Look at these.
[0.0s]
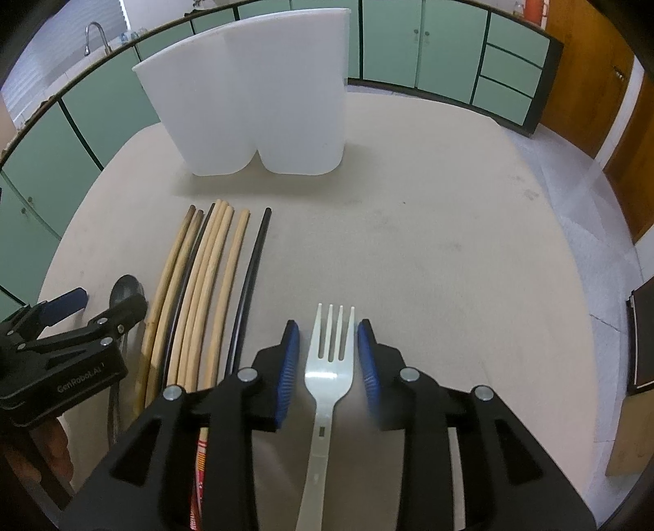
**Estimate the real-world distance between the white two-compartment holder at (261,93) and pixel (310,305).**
They're about 137 millimeters apart.

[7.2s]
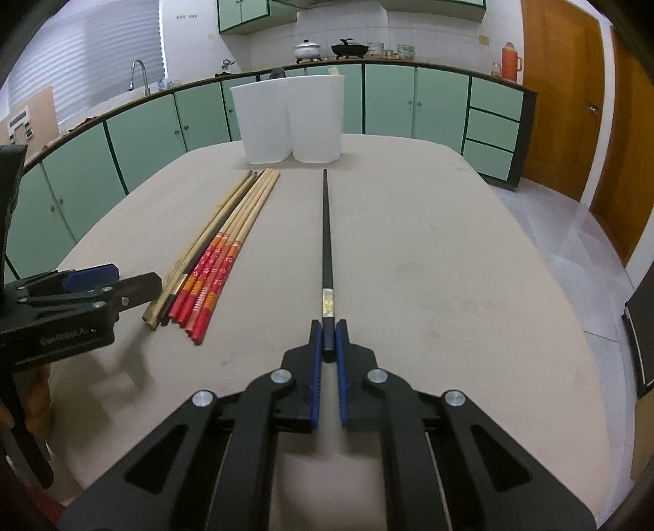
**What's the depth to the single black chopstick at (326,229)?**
Maybe 193 millimeters.

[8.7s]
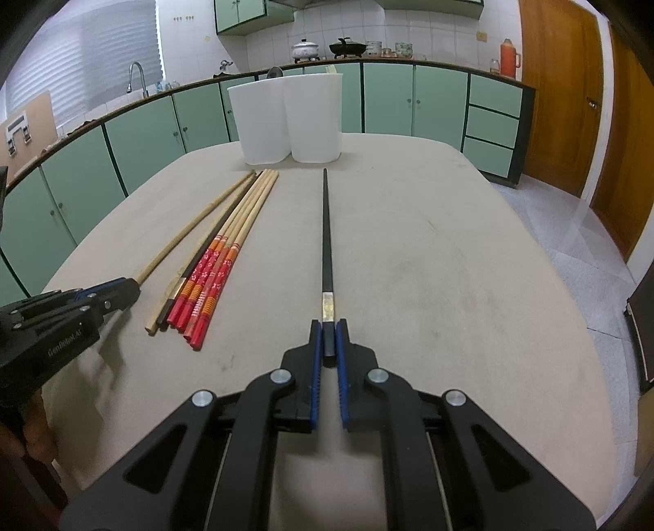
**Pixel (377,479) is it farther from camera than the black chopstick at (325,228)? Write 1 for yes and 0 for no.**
0

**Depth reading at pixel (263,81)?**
Roughly 241 millimeters.

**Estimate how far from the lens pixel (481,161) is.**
Looks like 1399 millimeters.

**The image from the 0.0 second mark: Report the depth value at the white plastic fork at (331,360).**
Depth: 124 millimeters.

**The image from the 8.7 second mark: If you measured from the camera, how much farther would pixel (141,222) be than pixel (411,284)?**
Estimated 95 millimeters.

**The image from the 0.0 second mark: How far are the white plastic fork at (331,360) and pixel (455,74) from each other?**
approx 1679 millimeters

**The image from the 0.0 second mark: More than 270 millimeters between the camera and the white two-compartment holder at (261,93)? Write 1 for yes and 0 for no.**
0

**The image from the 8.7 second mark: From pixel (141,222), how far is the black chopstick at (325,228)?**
I'd say 238 millimeters.

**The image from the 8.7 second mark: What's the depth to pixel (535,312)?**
Roughly 121 millimeters.

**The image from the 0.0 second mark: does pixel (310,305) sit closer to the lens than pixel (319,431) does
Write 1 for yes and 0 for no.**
0

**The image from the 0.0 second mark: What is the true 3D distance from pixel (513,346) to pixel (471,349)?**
About 32 millimeters apart.

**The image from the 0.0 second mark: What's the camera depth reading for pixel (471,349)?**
Roughly 122 millimeters from the viewpoint.

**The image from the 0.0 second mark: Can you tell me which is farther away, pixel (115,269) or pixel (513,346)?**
Pixel (115,269) lies farther out.

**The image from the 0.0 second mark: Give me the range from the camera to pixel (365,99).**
Close to 260 millimeters.

